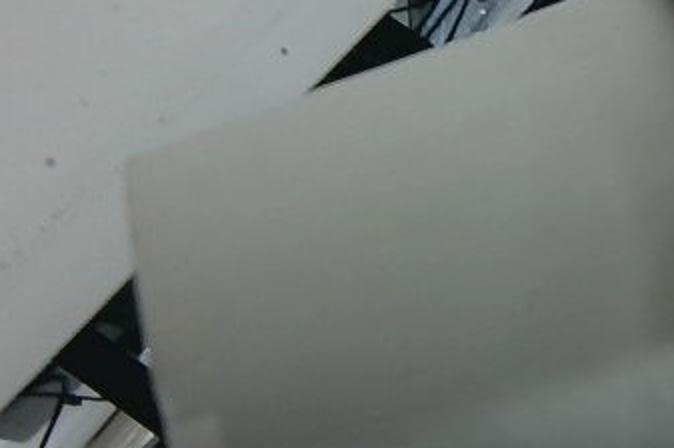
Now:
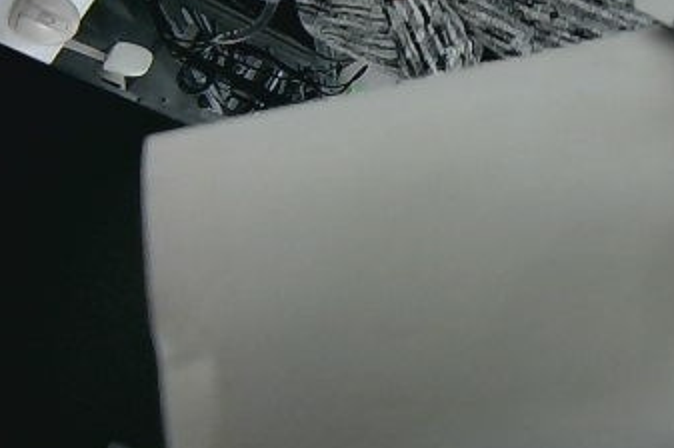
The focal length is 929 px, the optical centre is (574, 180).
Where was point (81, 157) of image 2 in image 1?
hidden
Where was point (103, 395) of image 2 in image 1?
out of view
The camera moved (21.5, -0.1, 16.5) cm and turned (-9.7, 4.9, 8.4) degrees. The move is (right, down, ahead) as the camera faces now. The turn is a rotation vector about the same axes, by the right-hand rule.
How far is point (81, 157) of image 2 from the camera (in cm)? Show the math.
Same point in image 1: hidden, so can't triangulate
Estimated depth ≈ 63.3 cm
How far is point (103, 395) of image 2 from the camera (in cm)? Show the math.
Same point in image 1: out of view, so can't triangulate
Estimated depth ≈ 58.9 cm
